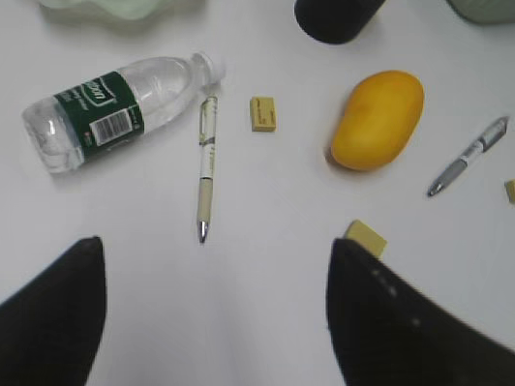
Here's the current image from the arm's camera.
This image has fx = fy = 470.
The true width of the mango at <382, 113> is 6 centimetres.
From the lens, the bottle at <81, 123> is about 36 centimetres away.
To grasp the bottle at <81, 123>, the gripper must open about 5 centimetres.
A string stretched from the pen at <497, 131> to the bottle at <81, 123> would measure 41 centimetres.
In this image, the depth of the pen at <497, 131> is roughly 49 centimetres.
